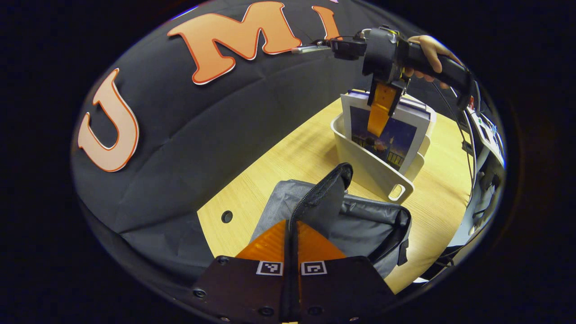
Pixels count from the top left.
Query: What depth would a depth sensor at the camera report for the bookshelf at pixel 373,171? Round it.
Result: 11 inches
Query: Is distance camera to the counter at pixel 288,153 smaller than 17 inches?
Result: nope
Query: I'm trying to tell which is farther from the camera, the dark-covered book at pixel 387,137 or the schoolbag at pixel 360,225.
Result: the schoolbag
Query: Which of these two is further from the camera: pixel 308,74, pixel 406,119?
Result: pixel 308,74
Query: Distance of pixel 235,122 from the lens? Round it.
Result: 16 inches
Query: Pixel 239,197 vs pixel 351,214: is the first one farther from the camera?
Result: yep
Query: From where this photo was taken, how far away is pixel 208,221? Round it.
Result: 19 inches
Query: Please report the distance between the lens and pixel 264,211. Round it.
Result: 16 inches
